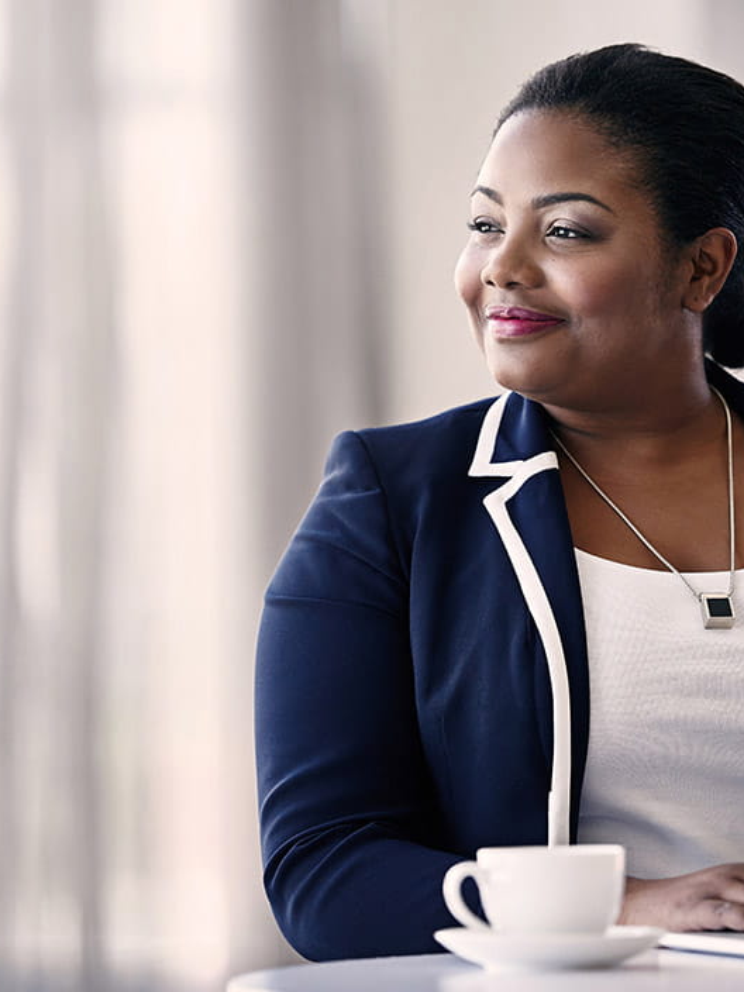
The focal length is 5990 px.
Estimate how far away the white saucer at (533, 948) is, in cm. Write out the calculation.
Endpoints: (439, 943), (659, 941)
Actual size ≈ 13.4 cm
Apparent size = √((659 - 439)² + (943 - 941)²) = 220 px
Distance from the camera = focal length · actual size / apparent size = 5990 · 13.4 / 220 = 364.8 cm
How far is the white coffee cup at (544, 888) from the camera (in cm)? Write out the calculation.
Endpoints: (441, 888), (623, 888)
Actual size ≈ 11.1 cm
Apparent size = 623 - 441 = 182 px
Distance from the camera = focal length · actual size / apparent size = 5990 · 11.1 / 182 = 365.3 cm
